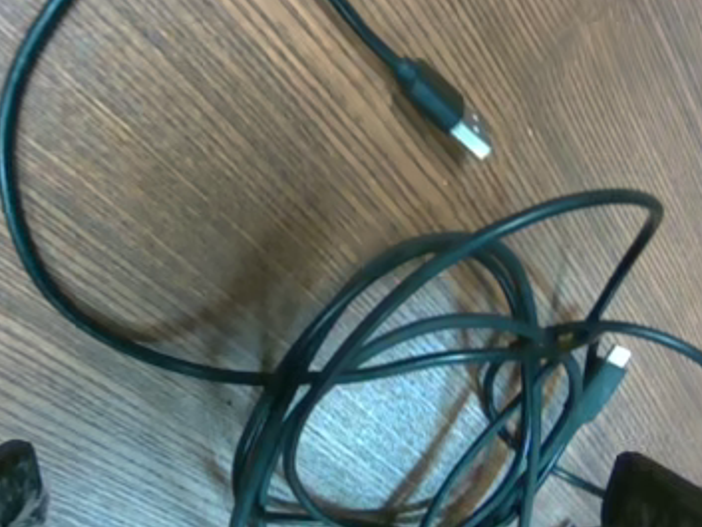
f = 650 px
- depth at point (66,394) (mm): 154
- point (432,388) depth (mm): 213
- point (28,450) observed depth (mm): 91
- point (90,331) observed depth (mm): 150
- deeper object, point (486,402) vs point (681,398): point (681,398)
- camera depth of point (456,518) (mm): 242
